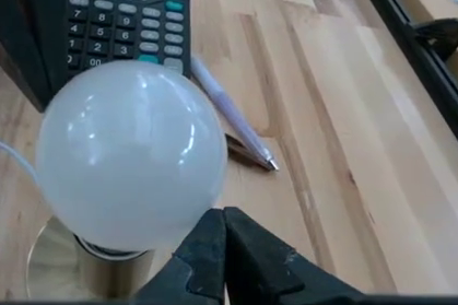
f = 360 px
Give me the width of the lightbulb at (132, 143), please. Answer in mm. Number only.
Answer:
58
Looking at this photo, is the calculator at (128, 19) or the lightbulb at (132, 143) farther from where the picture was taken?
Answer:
calculator
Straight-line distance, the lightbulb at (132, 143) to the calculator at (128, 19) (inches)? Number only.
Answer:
10.2
